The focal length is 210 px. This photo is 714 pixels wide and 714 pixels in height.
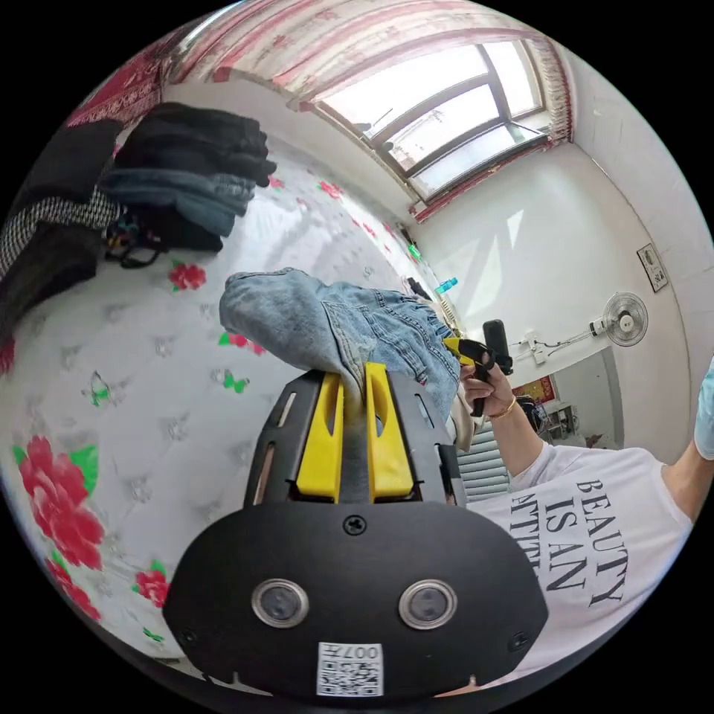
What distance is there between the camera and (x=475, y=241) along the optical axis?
1.987 meters

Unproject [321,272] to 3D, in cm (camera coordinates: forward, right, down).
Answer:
(71.4, -13.9, -33.1)

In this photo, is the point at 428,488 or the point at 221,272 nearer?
the point at 428,488

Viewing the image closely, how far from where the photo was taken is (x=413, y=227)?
2.387 metres

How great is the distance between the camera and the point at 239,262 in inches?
18.15

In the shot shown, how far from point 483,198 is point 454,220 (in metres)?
0.482

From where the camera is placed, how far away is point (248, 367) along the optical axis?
0.392 meters

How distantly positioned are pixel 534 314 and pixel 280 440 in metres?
2.603

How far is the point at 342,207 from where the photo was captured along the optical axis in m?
1.213

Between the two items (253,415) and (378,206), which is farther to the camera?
(378,206)

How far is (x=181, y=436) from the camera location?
249 mm

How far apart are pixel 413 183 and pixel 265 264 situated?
2.375m

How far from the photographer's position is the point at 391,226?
2.132 metres

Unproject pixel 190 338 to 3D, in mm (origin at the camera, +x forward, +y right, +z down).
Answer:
(315, -320, -48)

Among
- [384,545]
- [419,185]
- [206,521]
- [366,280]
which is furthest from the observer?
[419,185]

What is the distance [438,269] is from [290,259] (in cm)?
227.5

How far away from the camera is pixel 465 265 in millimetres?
2132

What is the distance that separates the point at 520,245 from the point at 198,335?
9.168ft

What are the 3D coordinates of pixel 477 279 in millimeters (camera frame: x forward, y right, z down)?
(2091, 1361, -974)

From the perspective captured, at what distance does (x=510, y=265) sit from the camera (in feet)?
5.959

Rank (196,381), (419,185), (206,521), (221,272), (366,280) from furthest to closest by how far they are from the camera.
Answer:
(419,185) → (366,280) → (221,272) → (196,381) → (206,521)

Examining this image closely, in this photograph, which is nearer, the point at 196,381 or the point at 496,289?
the point at 196,381

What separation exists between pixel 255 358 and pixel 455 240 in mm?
2652
